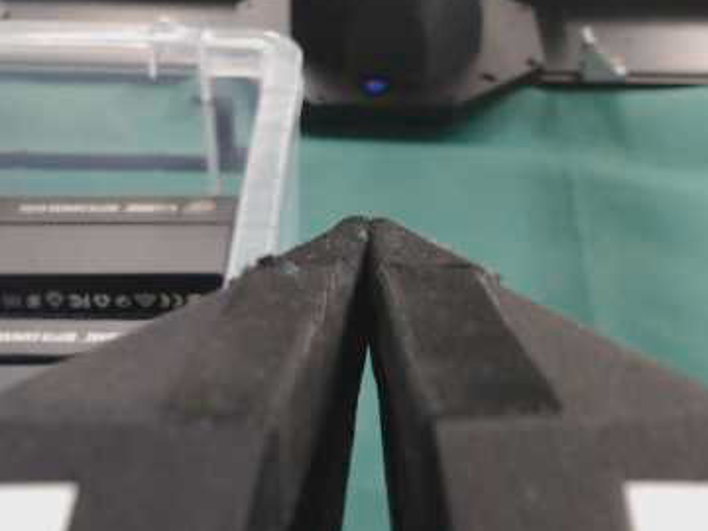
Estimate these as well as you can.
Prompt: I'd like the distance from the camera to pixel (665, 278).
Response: 145 millimeters

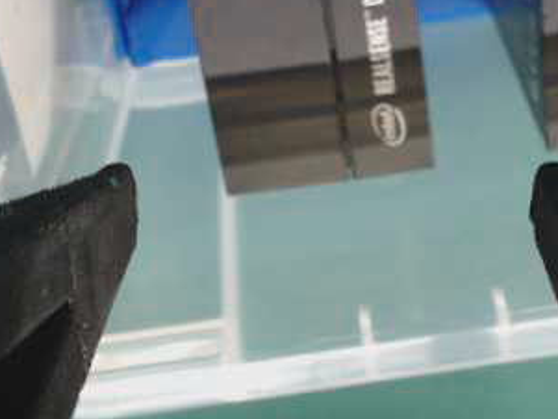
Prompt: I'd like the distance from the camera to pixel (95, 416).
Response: 263 millimeters

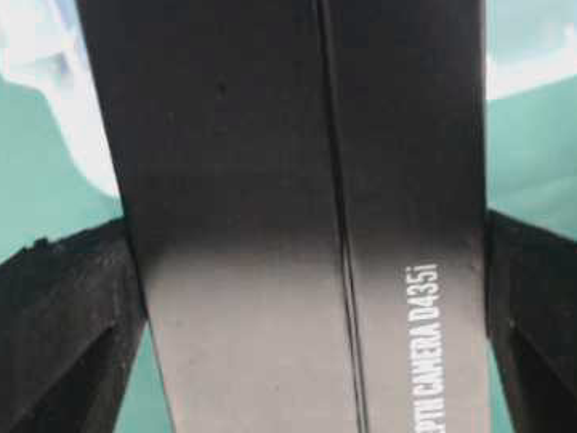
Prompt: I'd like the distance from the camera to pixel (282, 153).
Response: 139 millimeters

